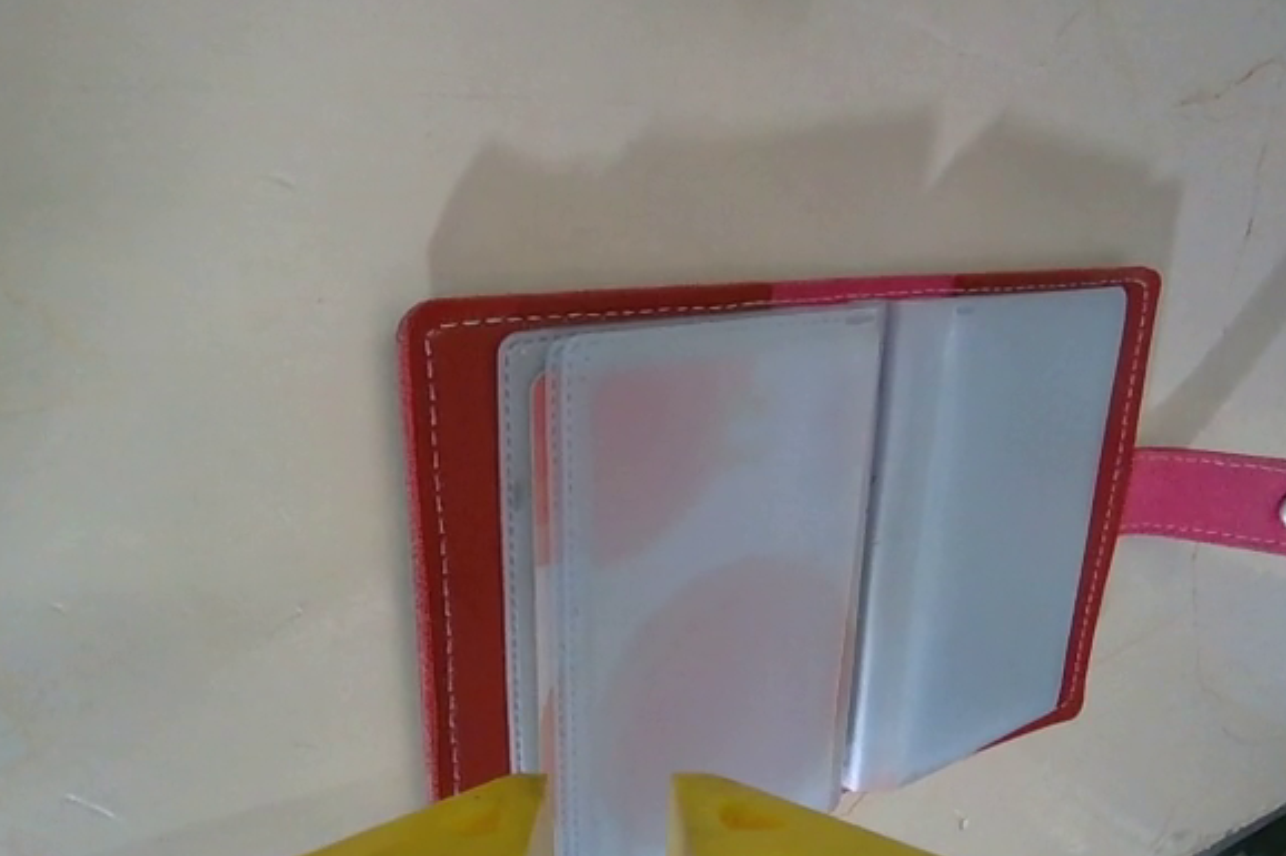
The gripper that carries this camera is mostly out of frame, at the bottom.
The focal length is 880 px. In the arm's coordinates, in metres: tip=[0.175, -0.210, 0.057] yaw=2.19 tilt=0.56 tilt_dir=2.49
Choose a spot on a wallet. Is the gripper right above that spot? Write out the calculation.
Wallet: pixel (775, 536)
Going straight down, the gripper lands at: (479, 681)
Gap right in the picture ≈ 0.050 m
Gap up in the picture ≈ 0.012 m
Picture right, in the arm's axes = (cos(yaw), sin(yaw)) = (cos(2.19), sin(2.19)) = (-0.580, 0.814)
Picture up, in the arm's axes = (-sin(yaw), cos(yaw)) = (-0.814, -0.580)
Move = gap right × picture right + gap up × picture up = 0.050 × (-0.580, 0.814) + 0.012 × (-0.814, -0.580) = (-0.039, 0.034) m
Goal = tip + move = (0.175, -0.210) + (-0.039, 0.034) = (0.136, -0.176) m
Distance to move = √((-0.039)² + 0.034²) = 0.052 m
Lined up (within 0.02 m)? 0.052 ≥ 0.02, so no
